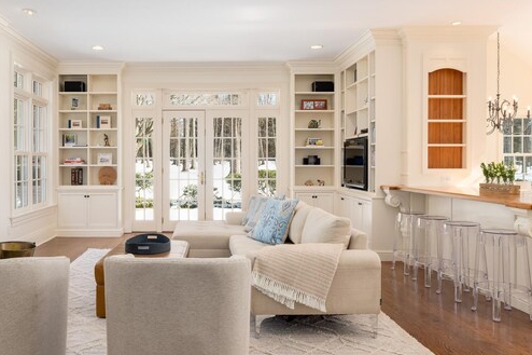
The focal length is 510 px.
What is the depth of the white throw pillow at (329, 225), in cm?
366.4
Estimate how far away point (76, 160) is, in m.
8.336
